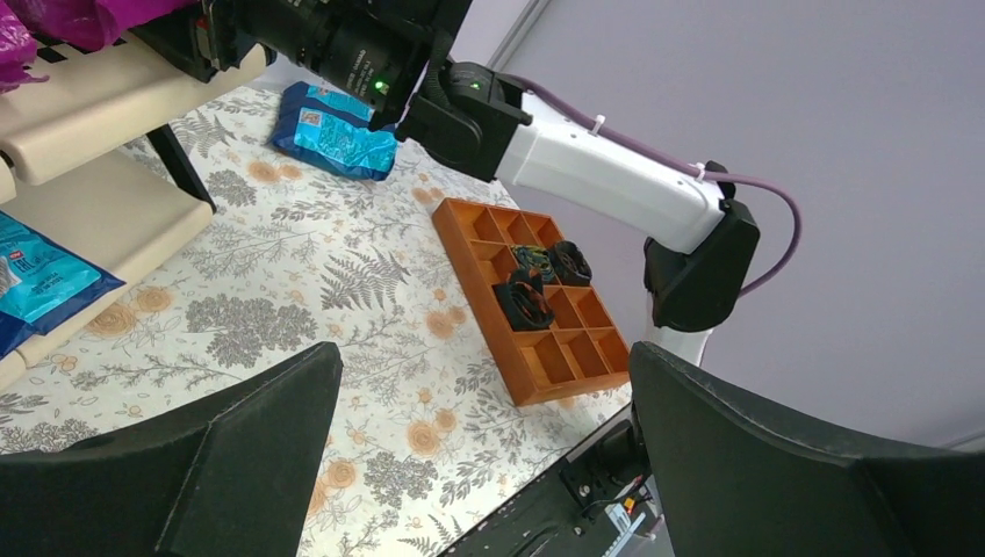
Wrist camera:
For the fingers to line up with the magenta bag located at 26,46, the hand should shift 0.232 m to the left.
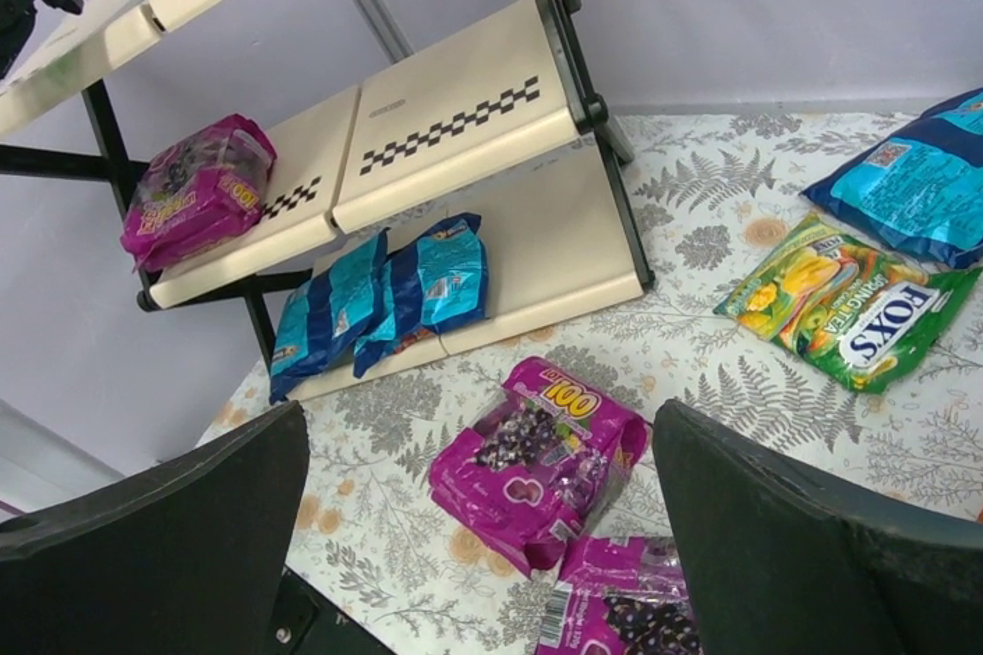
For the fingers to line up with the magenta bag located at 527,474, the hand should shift 0.039 m to the right.
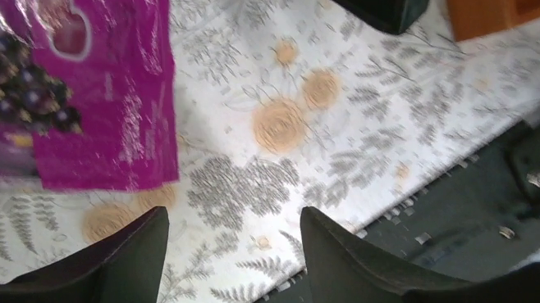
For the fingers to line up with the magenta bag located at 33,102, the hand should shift 0.105 m to the left.
